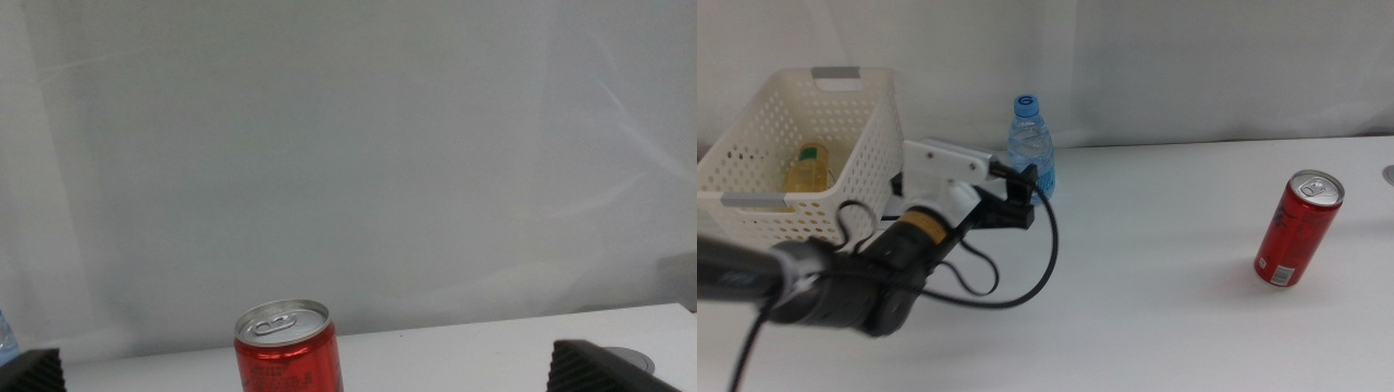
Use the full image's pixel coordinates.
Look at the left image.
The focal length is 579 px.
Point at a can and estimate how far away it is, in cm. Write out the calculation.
Pixel: (293, 383)
Opposite edges: (245, 391), (343, 377)
Span in pixels = sqrt((343 - 245)**2 + (391 - 377)**2) = 99 px
True span ~ 5.2 cm
Depth = focal length * true span / span in pixels = 579 * 5.2 / 99 = 30.4 cm
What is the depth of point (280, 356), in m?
0.288
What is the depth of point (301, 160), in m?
0.568
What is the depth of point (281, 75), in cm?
54.3
